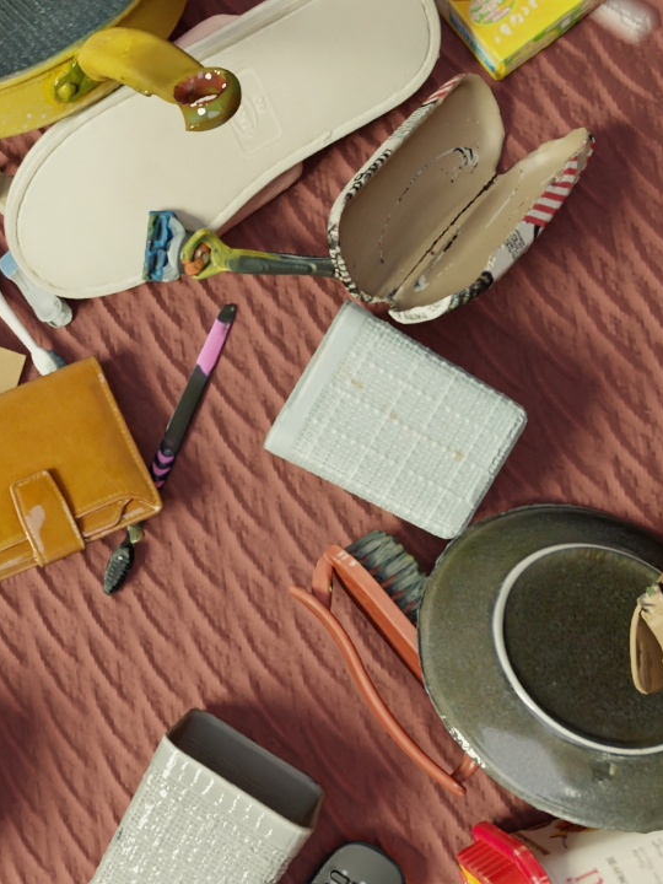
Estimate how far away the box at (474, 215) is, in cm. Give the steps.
Edge pixels: (581, 127), (410, 322)
True size across the line of sight ≈ 13.7 cm
Size in the image = √((581 - 410)² + (322 - 127)²) = 259 px
Focal length ≈ 1130 px
Distance = focal length · true size / size in the image = 1130 · 13.7 / 259 = 59.8 cm
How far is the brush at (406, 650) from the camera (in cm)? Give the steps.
Edge pixels: (327, 549), (476, 767)
True size across the line of sight ≈ 14.4 cm
Size in the image = √((476 - 327)² + (767 - 549)²) = 264 px
Distance = focal length · true size / size in the image = 1130 · 14.4 / 264 = 61.6 cm
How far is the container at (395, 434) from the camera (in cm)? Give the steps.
Edge pixels: (302, 374), (493, 483)
True size across the line of sight ≈ 11.9 cm
Size in the image = √((493 - 302)² + (483 - 374)²) = 220 px
Distance = focal length · true size / size in the image = 1130 · 11.9 / 220 = 61.1 cm
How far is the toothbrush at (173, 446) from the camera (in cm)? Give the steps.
Edge pixels: (230, 304), (107, 594)
True size across the line of sight ≈ 18.8 cm
Size in the image = √((230 - 107)² + (594 - 304)²) = 315 px
Distance = focal length · true size / size in the image = 1130 · 18.8 / 315 = 67.4 cm
